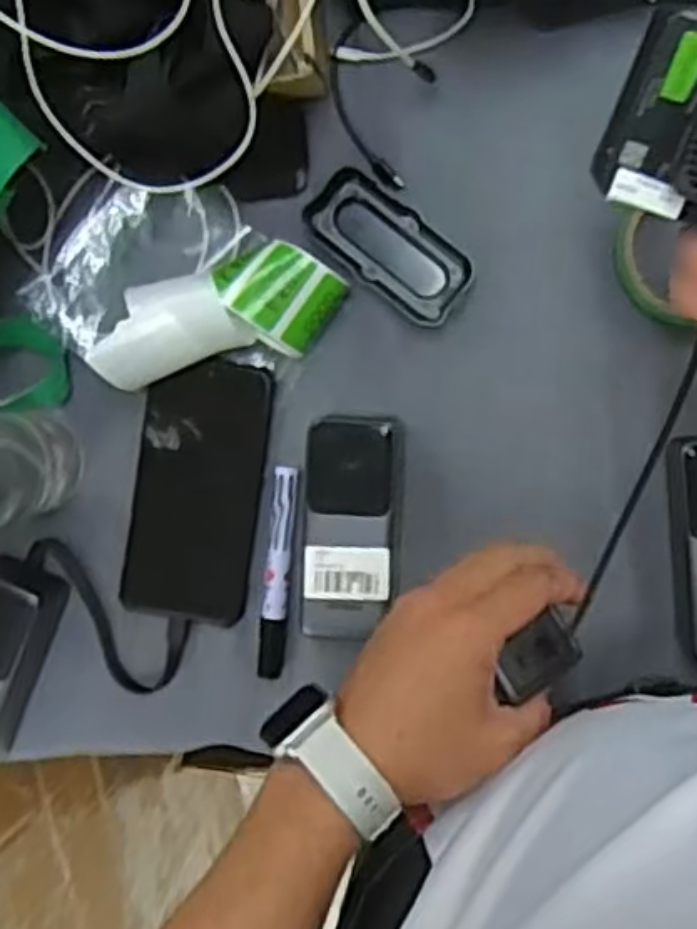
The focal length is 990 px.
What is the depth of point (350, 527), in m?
0.570
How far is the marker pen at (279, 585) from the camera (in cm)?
61.6
